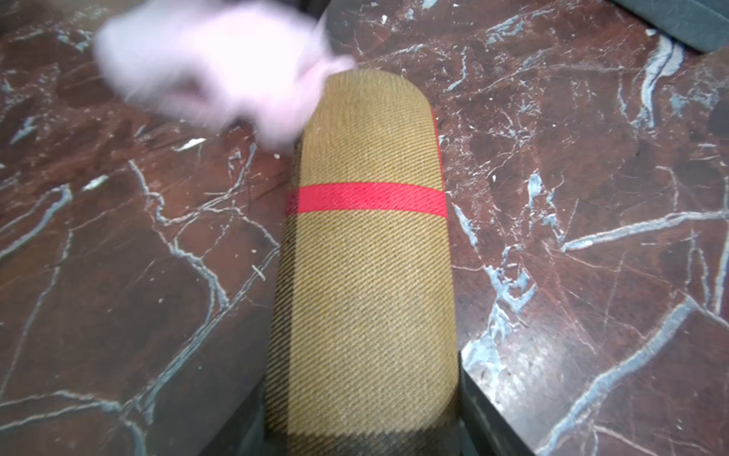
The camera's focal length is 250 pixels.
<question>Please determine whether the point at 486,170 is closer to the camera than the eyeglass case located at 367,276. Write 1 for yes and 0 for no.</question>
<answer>0</answer>
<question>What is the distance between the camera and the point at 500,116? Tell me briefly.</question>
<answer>That's 5.9 inches.</answer>
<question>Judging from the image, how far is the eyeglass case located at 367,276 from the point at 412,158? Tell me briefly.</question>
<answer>Roughly 1.8 inches.</answer>
